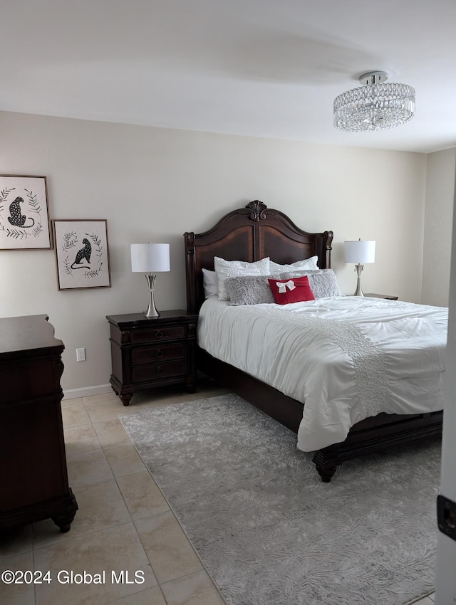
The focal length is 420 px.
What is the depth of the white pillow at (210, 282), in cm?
433.6
